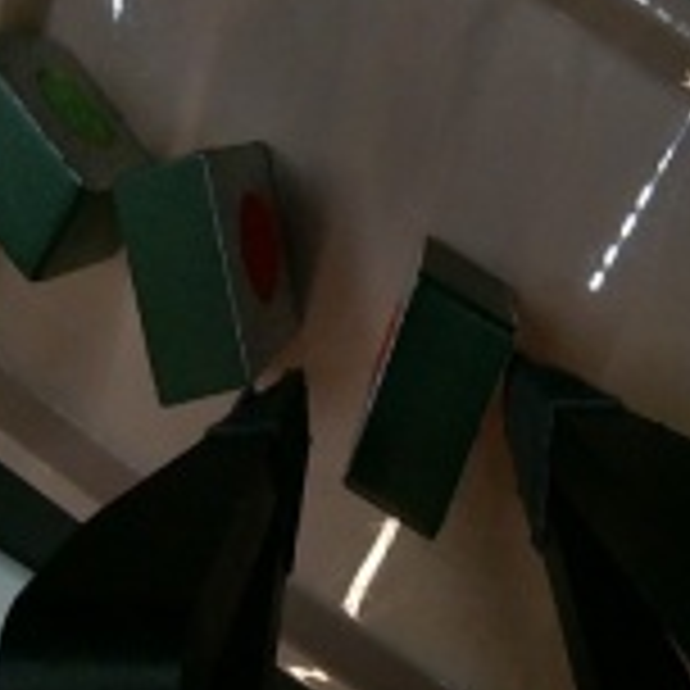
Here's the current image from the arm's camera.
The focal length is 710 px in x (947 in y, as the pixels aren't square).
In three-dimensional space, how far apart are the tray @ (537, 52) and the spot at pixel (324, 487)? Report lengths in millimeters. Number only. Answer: 88
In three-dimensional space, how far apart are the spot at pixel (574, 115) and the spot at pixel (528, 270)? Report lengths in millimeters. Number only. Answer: 26
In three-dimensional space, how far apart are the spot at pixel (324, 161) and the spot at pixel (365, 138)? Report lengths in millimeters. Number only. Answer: 10
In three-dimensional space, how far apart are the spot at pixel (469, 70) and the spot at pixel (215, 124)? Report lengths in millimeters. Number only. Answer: 57
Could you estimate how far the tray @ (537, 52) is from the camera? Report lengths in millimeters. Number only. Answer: 142
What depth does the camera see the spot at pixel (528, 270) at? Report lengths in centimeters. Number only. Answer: 15.0
